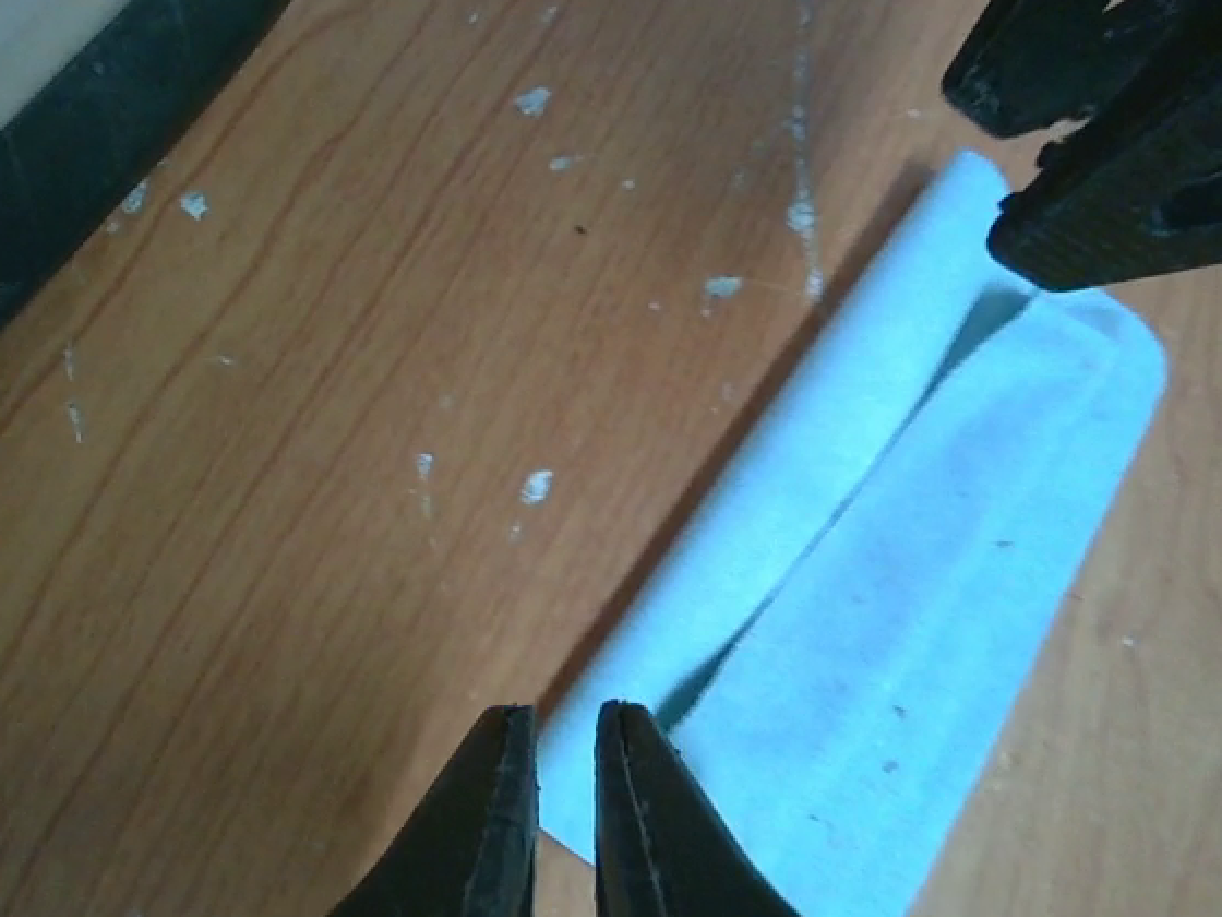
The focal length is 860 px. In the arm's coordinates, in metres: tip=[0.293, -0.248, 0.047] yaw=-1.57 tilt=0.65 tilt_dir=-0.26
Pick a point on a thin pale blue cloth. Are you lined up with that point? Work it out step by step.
Thin pale blue cloth: pixel (839, 627)
Spot straight below the gripper: (521, 719)
Error right in the image ≈ 0.052 m
Error up in the image ≈ 0.013 m
Image right, in the arm's axes = (cos(yaw), sin(yaw)) = (cos(-1.57), sin(-1.57)) = (0.001, -1.000)
Image up, in the arm's axes = (-sin(yaw), cos(yaw)) = (1.000, 0.001)
Move = error right · image right + error up · image up = 0.052 · (0.001, -1.000) + 0.013 · (1.000, 0.001) = (0.013, -0.052) m
New position = tip + move = (0.293, -0.248) + (0.013, -0.052) = (0.306, -0.300) m
Distance to move = √(0.013² + (-0.052)²) = 0.054 m
Lined up (within 0.02 m)? 0.054 ≥ 0.02, so no
